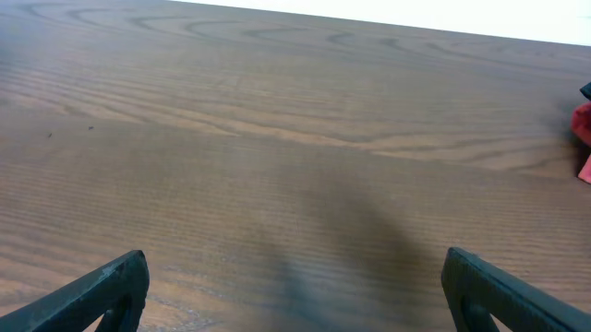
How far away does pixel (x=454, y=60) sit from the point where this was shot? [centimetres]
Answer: 46.5 cm
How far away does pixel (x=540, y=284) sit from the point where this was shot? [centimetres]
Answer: 22.8 cm
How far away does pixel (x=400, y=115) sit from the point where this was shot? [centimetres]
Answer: 36.1 cm
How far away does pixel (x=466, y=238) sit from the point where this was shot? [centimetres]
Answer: 25.2 cm
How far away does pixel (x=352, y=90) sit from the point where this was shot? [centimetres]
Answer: 39.0 cm
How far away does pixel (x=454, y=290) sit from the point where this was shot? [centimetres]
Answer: 8.7 cm
